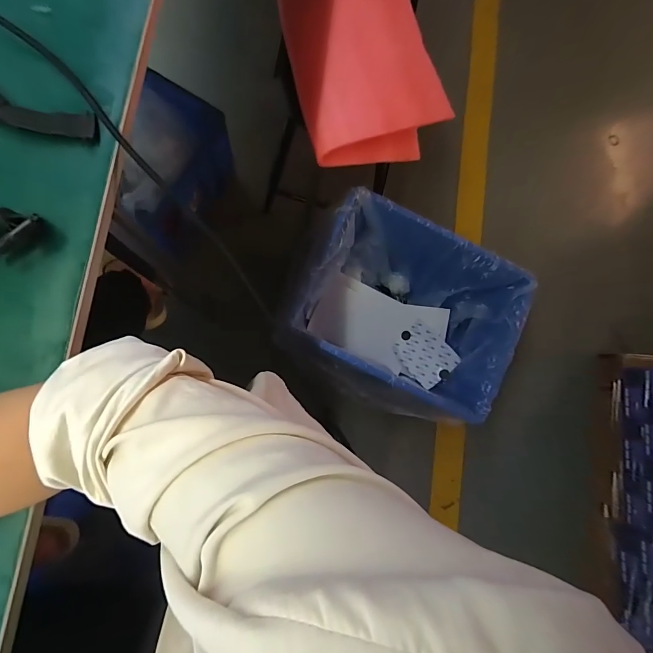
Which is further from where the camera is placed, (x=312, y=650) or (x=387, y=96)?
(x=387, y=96)

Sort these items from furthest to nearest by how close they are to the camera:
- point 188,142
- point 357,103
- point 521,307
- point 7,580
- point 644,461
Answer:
point 644,461, point 521,307, point 188,142, point 357,103, point 7,580

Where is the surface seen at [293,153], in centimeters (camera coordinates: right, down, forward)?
(-10.3, -54.4, 115.1)

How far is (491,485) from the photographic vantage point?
3.525 ft

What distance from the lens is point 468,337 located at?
3.490 ft

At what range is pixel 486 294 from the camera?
41.89 inches

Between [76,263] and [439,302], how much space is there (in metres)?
0.997

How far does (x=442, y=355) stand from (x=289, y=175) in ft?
2.451

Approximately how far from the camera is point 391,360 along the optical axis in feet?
3.842

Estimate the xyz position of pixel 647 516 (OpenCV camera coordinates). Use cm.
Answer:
(98.8, 58.6, 112.9)

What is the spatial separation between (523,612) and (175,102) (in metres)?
1.131

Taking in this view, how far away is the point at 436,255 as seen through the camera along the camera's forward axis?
1052 millimetres

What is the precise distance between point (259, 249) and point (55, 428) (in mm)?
1307

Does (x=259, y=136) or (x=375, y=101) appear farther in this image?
(x=259, y=136)

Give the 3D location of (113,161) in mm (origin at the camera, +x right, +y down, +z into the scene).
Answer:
(-167, -129, 287)

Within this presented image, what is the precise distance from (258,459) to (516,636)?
107 mm

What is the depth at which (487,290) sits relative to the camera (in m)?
1.054

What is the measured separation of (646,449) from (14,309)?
5.333ft

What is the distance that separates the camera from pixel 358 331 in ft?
4.091

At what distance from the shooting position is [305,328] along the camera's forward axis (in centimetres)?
109.6

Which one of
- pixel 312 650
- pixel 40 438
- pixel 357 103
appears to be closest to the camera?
pixel 312 650

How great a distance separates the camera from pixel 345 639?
9.8 centimetres

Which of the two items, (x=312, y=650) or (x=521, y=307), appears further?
(x=521, y=307)
